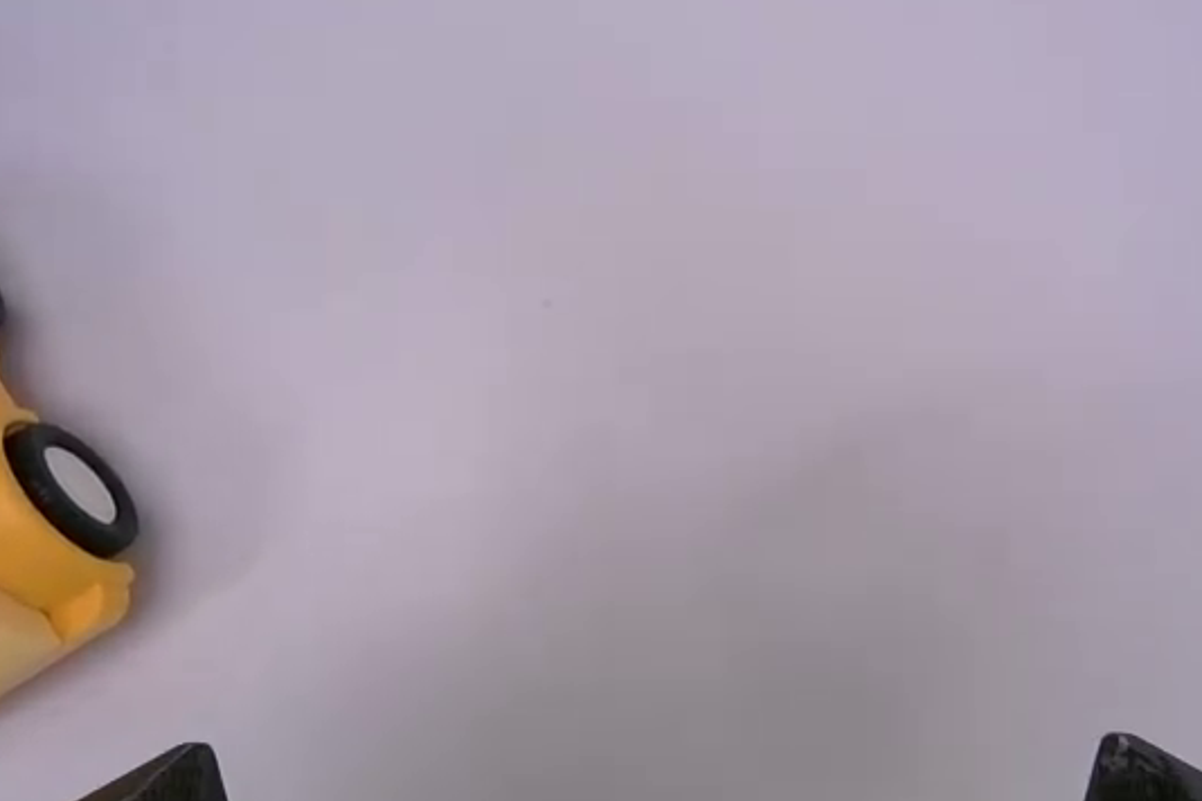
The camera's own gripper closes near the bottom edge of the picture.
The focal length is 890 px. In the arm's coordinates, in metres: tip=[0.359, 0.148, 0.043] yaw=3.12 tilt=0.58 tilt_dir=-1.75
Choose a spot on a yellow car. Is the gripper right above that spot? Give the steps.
Yellow car: at (32, 514)
Spot straight below the gripper: (621, 692)
Offset right in the picture ≈ -0.095 m
Offset up in the picture ≈ 0.033 m
Picture right, in the arm's axes = (cos(yaw), sin(yaw)) = (cos(3.12), sin(3.12)) = (-1.000, 0.022)
Picture up, in the arm's axes = (-sin(yaw), cos(yaw)) = (-0.022, -1.000)
Move = offset right × picture right + offset up × picture up = -0.095 × (-1.000, 0.022) + 0.033 × (-0.022, -1.000) = (0.094, -0.035) m
Target = tip + move = (0.359, 0.148) + (0.094, -0.035) = (0.453, 0.113) m
Length of the move = √(0.094² + (-0.035)²) = 0.100 m
Lined up (within 0.02 m)? 0.100 ≥ 0.02, so no
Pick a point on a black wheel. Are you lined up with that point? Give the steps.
Black wheel: at (77, 491)
Spot straight below the gripper: (621, 692)
Offset right in the picture ≈ -0.095 m
Offset up in the picture ≈ 0.037 m
Picture right, in the arm's axes = (cos(yaw), sin(yaw)) = (cos(3.12), sin(3.12)) = (-1.000, 0.022)
Picture up, in the arm's axes = (-sin(yaw), cos(yaw)) = (-0.022, -1.000)
Move = offset right × picture right + offset up × picture up = -0.095 × (-1.000, 0.022) + 0.037 × (-0.022, -1.000) = (0.094, -0.039) m
Target = tip + move = (0.359, 0.148) + (0.094, -0.039) = (0.453, 0.109) m
Length of the move = √(0.094² + (-0.039)²) = 0.102 m
Lined up (within 0.02 m)? 0.102 ≥ 0.02, so no
